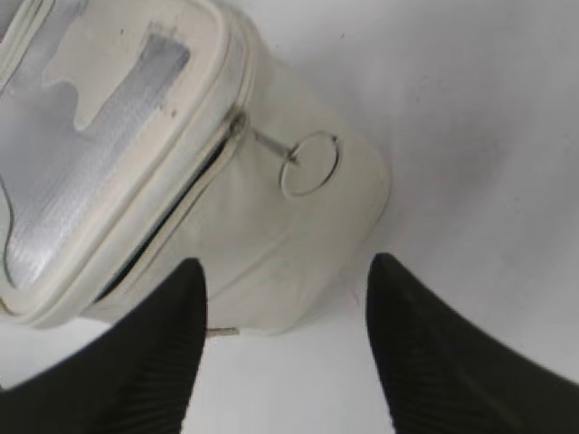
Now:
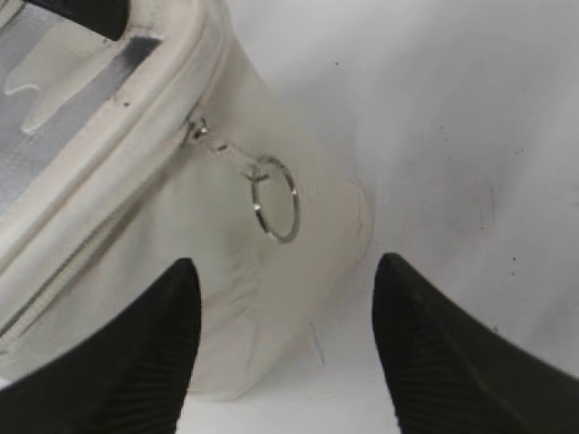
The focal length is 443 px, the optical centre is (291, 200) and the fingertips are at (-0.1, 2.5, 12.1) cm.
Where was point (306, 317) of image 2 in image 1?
[338, 265]
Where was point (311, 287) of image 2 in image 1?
[343, 242]
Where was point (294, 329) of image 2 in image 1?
[330, 277]
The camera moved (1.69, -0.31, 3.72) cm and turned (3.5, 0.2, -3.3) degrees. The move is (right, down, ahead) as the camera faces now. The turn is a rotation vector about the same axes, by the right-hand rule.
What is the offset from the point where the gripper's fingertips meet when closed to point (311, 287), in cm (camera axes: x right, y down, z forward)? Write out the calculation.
In image 1: (343, 242)
Lens distortion: small
Without the rotation = (343, 242) rotated by (-3.5, -0.2, 3.3) degrees = (339, 272)
Shift in x = 339 − 311 = 28 px
Pixels from centre = 339 − 291 = 48 px
Depth = (focal length × move right − pixels from centre × move ahead) ÷ shift = (443 × 1.69 − 48 × 3.72) ÷ 28 = (748.67 − 178.56) ÷ 28 = 570.11 ÷ 28 = 20.4 cm
Right of the camera = (x − centre x) × depth ÷ focal length = (311 − 291) × 20.4 ÷ 443 = 0.9 cm
Down from the camera = (y − centre y) × depth ÷ focal length = (287 − 200) × 20.4 ÷ 443 = 4.0 cm
Offset = (right, down, depth) − fingertips = (0.9, 4.0, 20.4) − (-0.1, 2.5, 12.1) = (1.0, 1.5, 8.3) cm
Would closing now pinch that exact spot? no
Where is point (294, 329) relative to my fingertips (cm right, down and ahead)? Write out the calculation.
In image 1: (330, 277)
Lens distortion: small
Without the rotation = (330, 277) rotated by (-3.5, -0.2, 3.3) degrees = (324, 307)
Shift in x = 324 − 294 = 30 px
Pixels from centre = 324 − 291 = 33 px
Depth = (focal length × move right − pixels from centre × move ahead) ÷ shift = (443 × 1.69 − 33 × 3.72) ÷ 30 = (748.67 − 122.76) ÷ 30 = 625.91 ÷ 30 = 20.9 cm
Right of the camera = (x − centre x) × depth ÷ focal length = (294 − 291) × 20.9 ÷ 443 = 0.1 cm
Down from the camera = (y − centre y) × depth ÷ focal length = (329 − 200) × 20.9 ÷ 443 = 6.1 cm
Offset = (right, down, depth) − fingertips = (0.1, 6.1, 20.9) − (-0.1, 2.5, 12.1) = (0.2, 3.6, 8.8) cm
Would closing now pinch that exact spot? no
